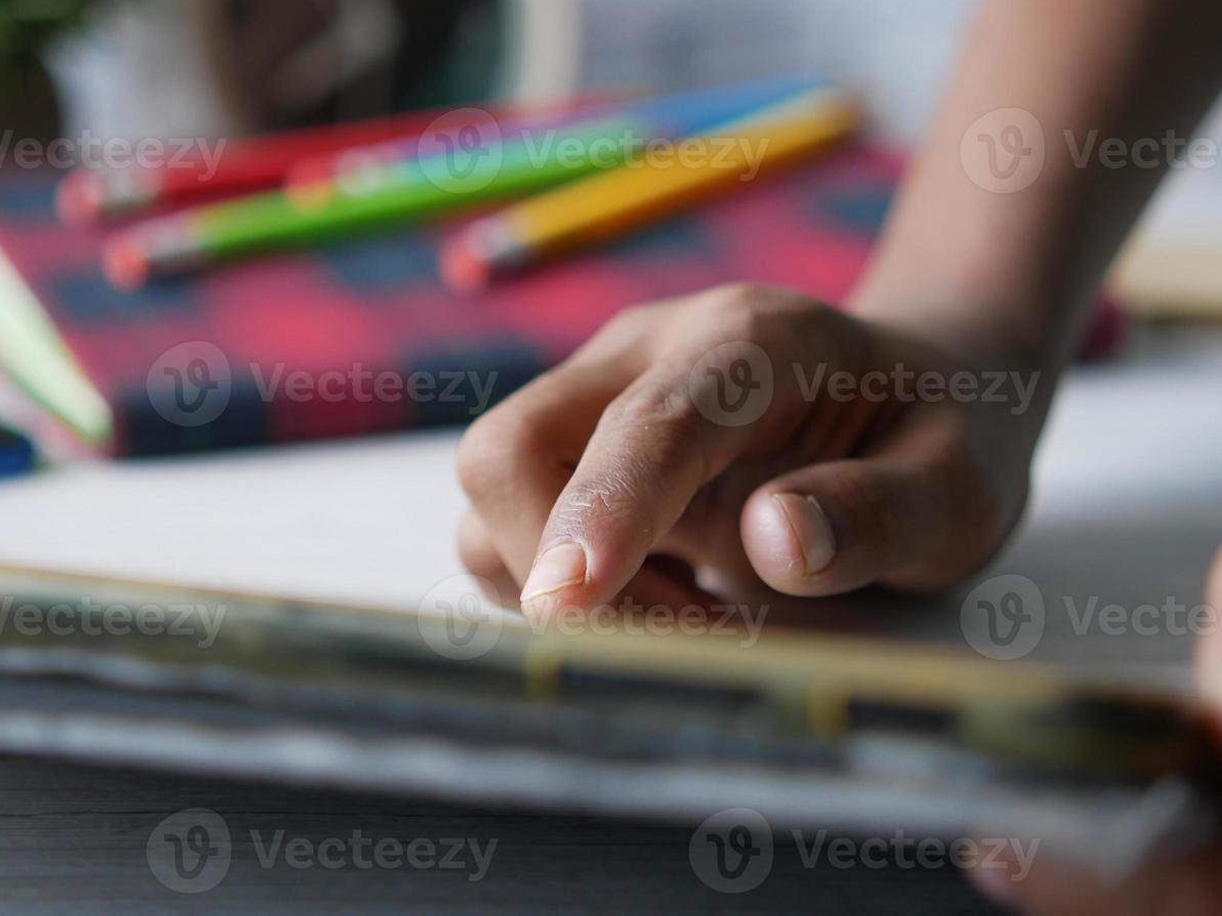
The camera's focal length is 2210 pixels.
Could you estimate how far the red and blue patterned notebook at (356, 314) is from the camera? Reply in plain English. From the viewpoint of this photo, the red and blue patterned notebook at (356, 314) is 47.0 cm away.
From where this photo was taken, how far away is the yellow colored pencil at (646, 190)? Reply in plain English. The distance between the lens and the yellow colored pencil at (646, 190) is 52.0 cm.
Please tell me the depth of point (77, 222) as seen from the camera. Reply in plain English. The z-distance from the camera to point (77, 222) is 52.2 cm.
What is the direct line distance between the red and blue patterned notebook at (356, 314) and the yellow colored pencil at (646, 190)? Reply in plain English. From the red and blue patterned notebook at (356, 314) to the yellow colored pencil at (646, 190) it is 8.7 cm.
what is distance between point (77, 222) and point (254, 338)
Reply in plain English. From point (77, 222) to point (254, 338) it is 8.5 cm.
Measure the straight-line distance from point (88, 741) to point (111, 390). Reply in plain English. The 3D distance between point (88, 741) and point (111, 390) comes to 17.6 cm.
Given point (254, 338) and point (88, 741), return the one closer to the camera. Reply in plain English. Point (254, 338) and point (88, 741) differ in depth, and the closer of them is point (88, 741).
Guess how far point (111, 390) is from the lens. Reply in plain English. Point (111, 390) appears at a camera distance of 43.4 cm.
